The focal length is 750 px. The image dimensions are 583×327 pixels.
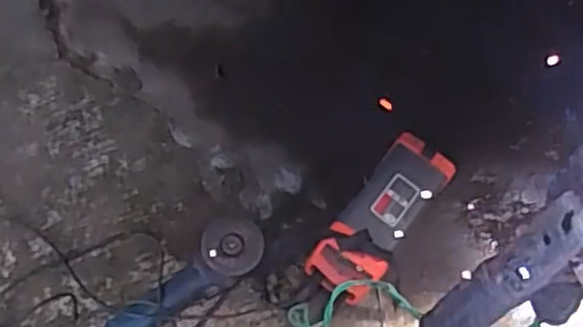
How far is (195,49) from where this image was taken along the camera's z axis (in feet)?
4.513

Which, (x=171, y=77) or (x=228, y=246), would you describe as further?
(x=171, y=77)

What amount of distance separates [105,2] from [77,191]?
365mm

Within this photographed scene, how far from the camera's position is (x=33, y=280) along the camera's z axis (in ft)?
3.996

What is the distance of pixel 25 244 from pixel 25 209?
60mm

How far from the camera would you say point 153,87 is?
1.343 m

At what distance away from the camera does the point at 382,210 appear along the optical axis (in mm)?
1145

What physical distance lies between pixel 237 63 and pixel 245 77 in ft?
0.105

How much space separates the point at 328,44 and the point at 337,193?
26.8 centimetres

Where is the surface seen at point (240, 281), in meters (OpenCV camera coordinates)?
(-0.083, 0.192, 1.222)

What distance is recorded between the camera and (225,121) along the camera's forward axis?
1.323 meters

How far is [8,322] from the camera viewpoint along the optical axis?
120.0 cm

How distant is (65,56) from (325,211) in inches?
21.54

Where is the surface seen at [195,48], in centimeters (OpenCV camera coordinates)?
(-17.7, -21.2, 137.8)

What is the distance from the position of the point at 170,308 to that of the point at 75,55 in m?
0.504

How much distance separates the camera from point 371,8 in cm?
131.1

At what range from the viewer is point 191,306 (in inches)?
47.58

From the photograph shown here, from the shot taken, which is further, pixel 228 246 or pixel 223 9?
pixel 223 9

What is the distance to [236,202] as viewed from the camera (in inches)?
50.10

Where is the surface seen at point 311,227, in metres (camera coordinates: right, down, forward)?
(0.033, 0.109, 1.273)
